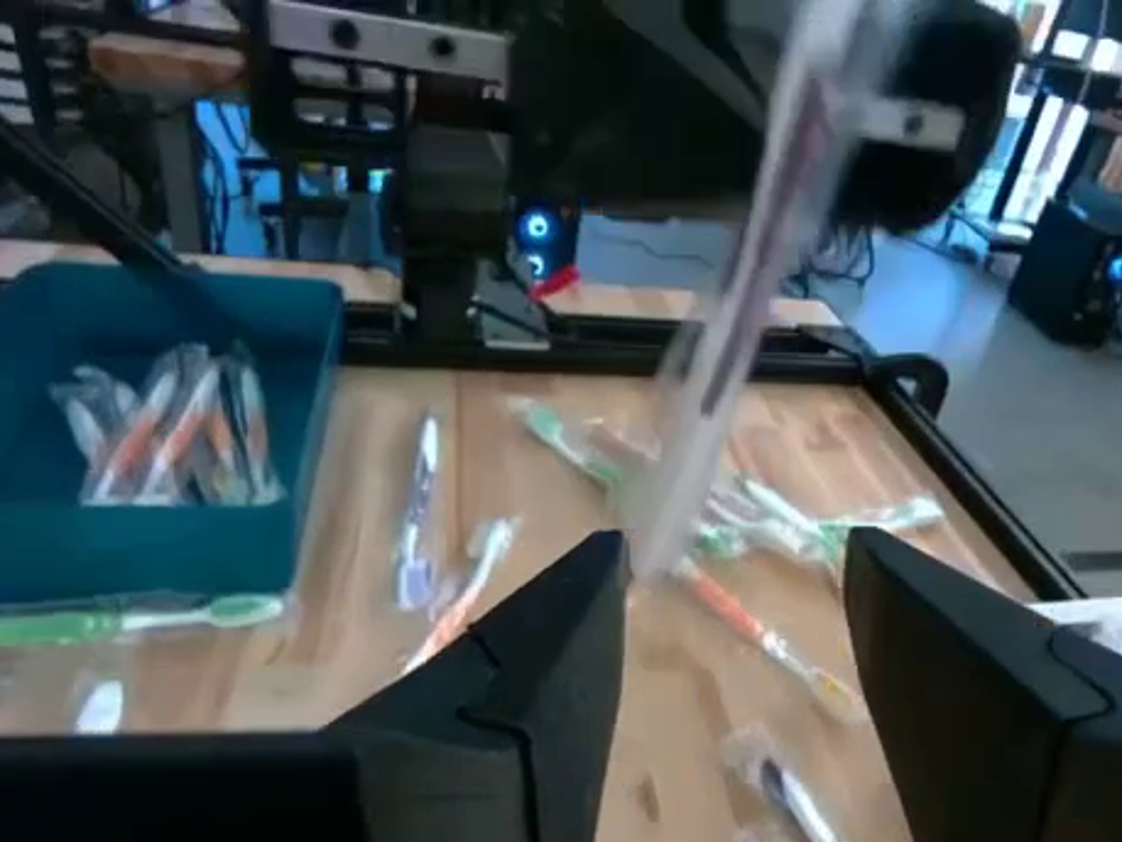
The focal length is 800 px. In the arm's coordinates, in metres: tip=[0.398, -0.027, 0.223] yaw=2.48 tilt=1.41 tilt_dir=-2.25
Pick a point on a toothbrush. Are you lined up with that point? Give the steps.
Toothbrush: pixel (493, 534)
Where the gripper would land, going straight down: below the picture
Gap right in the picture ~ -0.087 m
Gap up in the picture ~ 0.277 m
Picture right, in the arm's axes = (cos(yaw), sin(yaw)) = (cos(2.48), sin(2.48)) = (-0.789, 0.614)
Picture up, in the arm's axes = (-sin(yaw), cos(yaw)) = (-0.614, -0.789)
Move = gap right * picture right + gap up * picture up = -0.087 * (-0.789, 0.614) + 0.277 * (-0.614, -0.789) = (-0.101, -0.272) m
Goal = tip + move = (0.398, -0.027) + (-0.101, -0.272) = (0.297, -0.299) m
Distance to move = sqrt((-0.101)**2 + (-0.272)**2) = 0.290 m
Lined up (within 0.02 m)? 0.290 >= 0.02, so no
